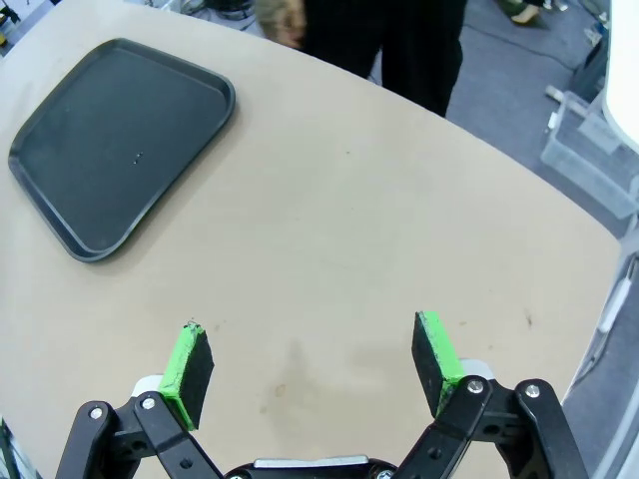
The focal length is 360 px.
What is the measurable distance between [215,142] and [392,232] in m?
0.218

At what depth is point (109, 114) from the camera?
1.327ft

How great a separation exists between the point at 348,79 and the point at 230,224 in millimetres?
226

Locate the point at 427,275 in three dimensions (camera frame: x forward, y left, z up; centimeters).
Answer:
(31.1, -9.2, -2.6)

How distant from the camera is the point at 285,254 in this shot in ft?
1.072

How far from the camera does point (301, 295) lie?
31.2 centimetres

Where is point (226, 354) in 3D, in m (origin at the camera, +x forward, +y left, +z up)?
(0.297, 0.085, -0.094)

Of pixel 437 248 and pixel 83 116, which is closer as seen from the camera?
pixel 437 248

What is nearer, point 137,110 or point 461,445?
point 461,445

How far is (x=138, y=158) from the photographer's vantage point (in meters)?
0.375

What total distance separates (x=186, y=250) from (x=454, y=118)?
59.50 inches

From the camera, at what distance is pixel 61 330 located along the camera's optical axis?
0.311 meters

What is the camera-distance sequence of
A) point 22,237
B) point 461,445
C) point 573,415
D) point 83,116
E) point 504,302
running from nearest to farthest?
point 461,445 → point 504,302 → point 22,237 → point 83,116 → point 573,415

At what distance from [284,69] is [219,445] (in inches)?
16.61

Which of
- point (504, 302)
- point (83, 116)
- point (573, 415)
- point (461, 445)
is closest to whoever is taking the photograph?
point (461, 445)

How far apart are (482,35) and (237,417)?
2304 millimetres

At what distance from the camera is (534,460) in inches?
2.68

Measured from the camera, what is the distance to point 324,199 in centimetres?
34.5

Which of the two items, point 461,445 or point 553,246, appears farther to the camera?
point 553,246

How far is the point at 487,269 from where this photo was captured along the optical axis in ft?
1.012

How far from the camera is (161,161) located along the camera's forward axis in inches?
14.57

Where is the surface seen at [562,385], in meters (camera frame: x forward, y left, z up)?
(0.265, -0.219, -0.128)

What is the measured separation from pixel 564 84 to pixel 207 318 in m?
2.227
